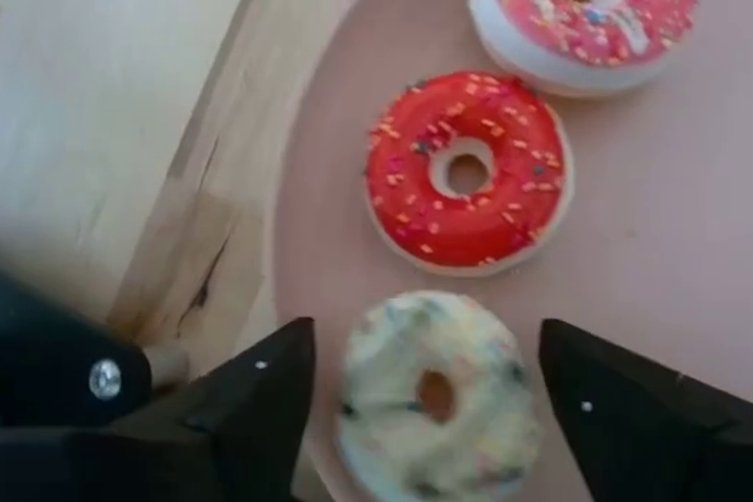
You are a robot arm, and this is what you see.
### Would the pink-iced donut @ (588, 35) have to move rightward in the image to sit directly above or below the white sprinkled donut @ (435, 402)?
no

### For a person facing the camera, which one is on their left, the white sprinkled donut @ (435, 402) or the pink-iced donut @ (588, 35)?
the pink-iced donut

